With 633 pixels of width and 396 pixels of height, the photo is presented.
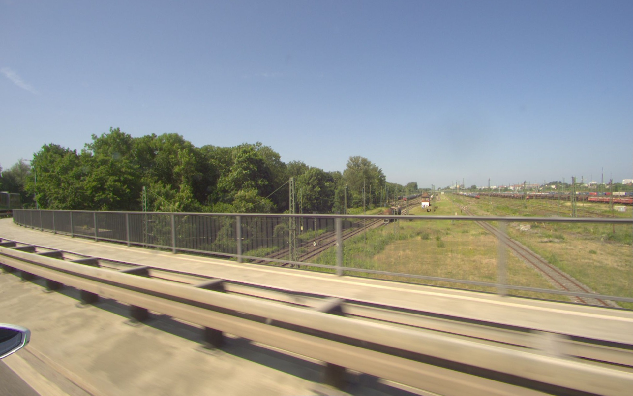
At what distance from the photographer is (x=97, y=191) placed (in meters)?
49.3

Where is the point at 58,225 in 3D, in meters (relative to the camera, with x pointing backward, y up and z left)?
(-13.53, -0.85, 10.80)

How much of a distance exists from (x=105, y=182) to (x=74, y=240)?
46.2m

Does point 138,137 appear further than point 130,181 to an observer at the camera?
Yes

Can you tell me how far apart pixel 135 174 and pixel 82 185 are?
556 inches

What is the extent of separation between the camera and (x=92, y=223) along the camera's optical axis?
11.1 metres

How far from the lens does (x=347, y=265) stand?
39.9 m

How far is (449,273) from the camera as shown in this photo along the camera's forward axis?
38179mm

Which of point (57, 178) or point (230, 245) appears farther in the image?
point (57, 178)

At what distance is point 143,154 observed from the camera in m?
71.9

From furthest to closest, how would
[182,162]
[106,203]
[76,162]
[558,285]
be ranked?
[182,162] > [76,162] > [106,203] > [558,285]

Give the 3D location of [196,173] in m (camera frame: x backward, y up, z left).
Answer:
(-75.35, 6.87, 27.97)

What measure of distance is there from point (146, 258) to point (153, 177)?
219 feet

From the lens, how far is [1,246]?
6.72 m

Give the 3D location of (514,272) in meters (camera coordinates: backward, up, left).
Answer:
(-37.91, -7.64, -23.14)

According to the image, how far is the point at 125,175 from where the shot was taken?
2180 inches

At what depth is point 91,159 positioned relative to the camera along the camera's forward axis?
176 feet

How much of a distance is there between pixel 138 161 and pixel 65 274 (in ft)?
256

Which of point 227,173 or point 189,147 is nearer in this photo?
point 189,147

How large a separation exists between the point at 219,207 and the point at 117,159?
813 inches

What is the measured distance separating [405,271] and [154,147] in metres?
62.6

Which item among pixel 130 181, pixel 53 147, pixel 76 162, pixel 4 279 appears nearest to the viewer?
pixel 4 279

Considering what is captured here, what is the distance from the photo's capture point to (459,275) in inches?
1467
